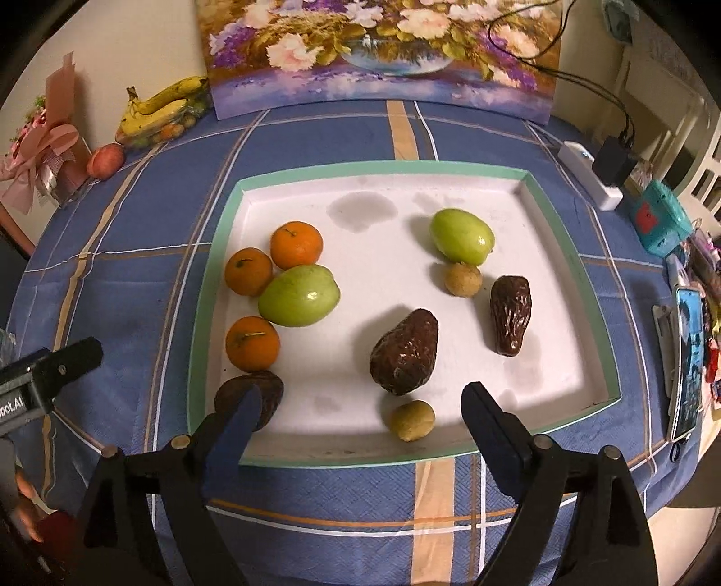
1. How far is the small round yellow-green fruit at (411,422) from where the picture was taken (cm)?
14.4 centimeters, roughly.
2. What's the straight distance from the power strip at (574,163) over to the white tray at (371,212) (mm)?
Just about 322 millimeters.
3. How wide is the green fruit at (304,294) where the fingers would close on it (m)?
Around 0.036 meters across.
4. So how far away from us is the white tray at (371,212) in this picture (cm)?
Its depth is about 23.0 centimeters.
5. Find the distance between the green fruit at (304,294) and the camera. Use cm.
The depth is 15.9 centimeters.
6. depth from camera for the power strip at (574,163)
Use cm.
26.1 centimeters or so.
